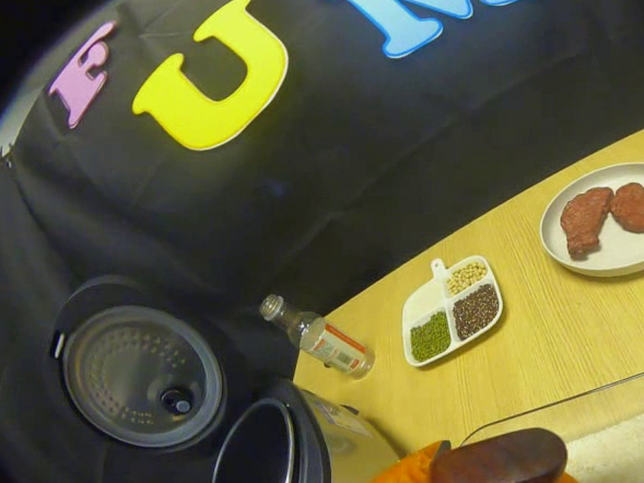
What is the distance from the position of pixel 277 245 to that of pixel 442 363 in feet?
1.543

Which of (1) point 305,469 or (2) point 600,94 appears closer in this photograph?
(1) point 305,469

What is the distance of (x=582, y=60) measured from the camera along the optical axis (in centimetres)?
45.2

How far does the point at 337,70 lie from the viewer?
574 millimetres

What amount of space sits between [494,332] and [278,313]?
0.306 meters

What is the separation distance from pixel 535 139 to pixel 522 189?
12.2 cm

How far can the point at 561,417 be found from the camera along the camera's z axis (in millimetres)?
219

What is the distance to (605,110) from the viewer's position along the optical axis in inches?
18.94

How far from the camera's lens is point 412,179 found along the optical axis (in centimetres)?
64.8

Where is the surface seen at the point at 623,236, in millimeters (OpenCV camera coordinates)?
(338, -22, 297)

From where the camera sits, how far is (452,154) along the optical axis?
608 millimetres

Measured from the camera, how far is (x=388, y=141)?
0.622 m

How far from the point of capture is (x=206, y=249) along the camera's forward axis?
0.802 meters

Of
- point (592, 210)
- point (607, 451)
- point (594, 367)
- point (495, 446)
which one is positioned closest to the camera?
point (495, 446)

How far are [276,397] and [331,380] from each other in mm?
268

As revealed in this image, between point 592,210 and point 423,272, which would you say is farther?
point 423,272

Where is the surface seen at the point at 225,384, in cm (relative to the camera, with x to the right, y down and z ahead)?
(-14.2, 19.3, 41.7)
